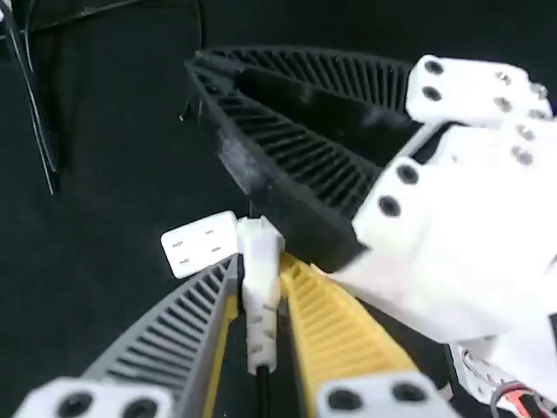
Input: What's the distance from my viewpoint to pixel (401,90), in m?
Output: Depth: 0.120 metres.
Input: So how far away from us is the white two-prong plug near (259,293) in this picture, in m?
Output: Its depth is about 0.121 metres.
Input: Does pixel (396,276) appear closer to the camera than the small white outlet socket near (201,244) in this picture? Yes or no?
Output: yes
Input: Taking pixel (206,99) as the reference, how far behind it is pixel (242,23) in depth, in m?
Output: It's 0.178 metres farther away.
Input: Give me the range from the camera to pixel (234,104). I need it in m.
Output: It's about 0.110 metres away.
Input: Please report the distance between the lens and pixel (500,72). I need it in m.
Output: 0.117 metres or so.
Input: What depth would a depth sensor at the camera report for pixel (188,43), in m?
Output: Approximately 0.287 metres.
